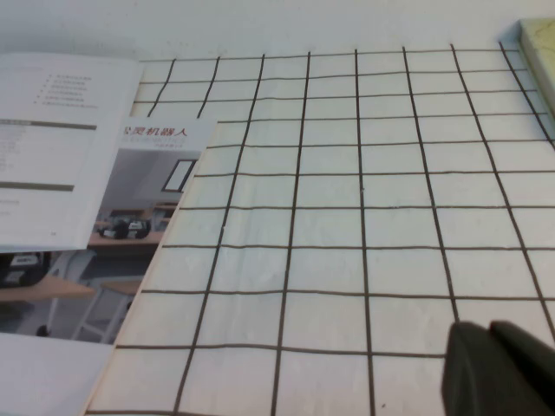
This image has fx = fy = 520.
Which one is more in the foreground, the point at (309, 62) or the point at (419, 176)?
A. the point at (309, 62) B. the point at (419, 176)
B.

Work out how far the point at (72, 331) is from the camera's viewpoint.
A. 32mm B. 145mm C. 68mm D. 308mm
D.

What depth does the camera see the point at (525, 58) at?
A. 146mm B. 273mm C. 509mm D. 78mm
C.

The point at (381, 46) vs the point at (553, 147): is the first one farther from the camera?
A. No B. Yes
B.

